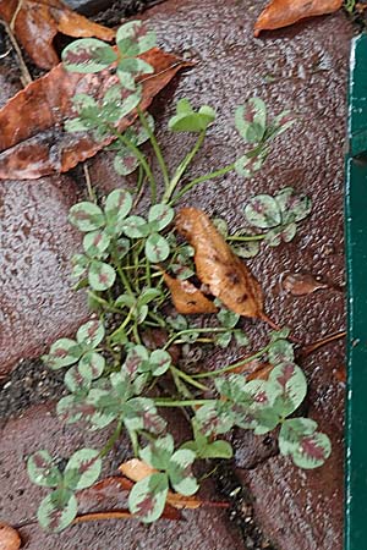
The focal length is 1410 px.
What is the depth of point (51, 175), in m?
0.49
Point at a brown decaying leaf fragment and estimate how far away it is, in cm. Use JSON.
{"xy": [220, 265], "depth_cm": 46.6}
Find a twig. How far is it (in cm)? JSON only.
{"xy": [88, 183], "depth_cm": 48.6}
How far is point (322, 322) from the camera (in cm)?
46.4
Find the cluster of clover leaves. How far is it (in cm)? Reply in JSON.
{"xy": [146, 308], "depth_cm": 46.6}
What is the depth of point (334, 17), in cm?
49.3
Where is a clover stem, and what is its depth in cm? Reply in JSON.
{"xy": [154, 148], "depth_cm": 48.3}
